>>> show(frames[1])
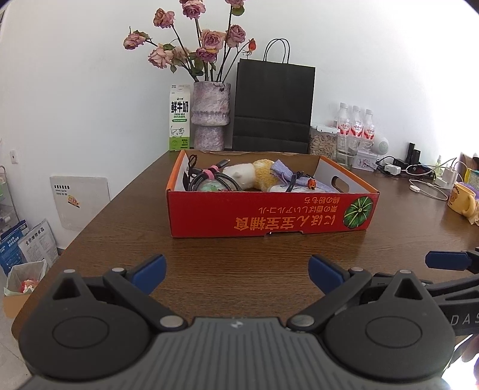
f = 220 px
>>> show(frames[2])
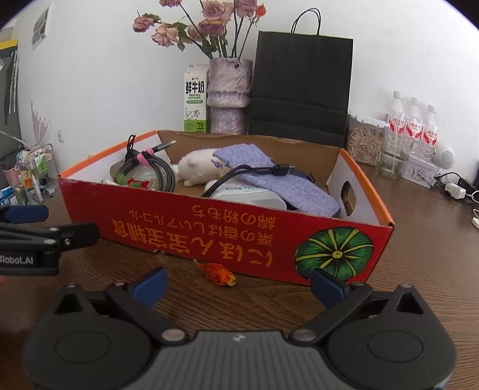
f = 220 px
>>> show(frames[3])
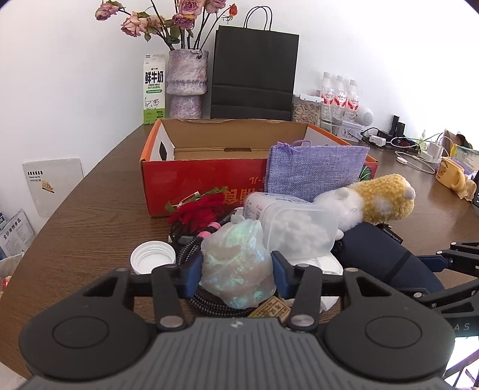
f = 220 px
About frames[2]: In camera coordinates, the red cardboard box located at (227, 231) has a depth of 16.1 cm.
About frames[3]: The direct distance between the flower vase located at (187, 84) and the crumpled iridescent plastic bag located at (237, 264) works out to 61.8 cm.
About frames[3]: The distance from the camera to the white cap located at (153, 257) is 18.5 cm.
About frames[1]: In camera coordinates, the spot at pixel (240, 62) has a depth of 62.5 cm.
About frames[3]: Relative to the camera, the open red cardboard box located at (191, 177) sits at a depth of 23.6 cm.
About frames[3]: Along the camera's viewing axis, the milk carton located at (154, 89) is 60.7 cm out.
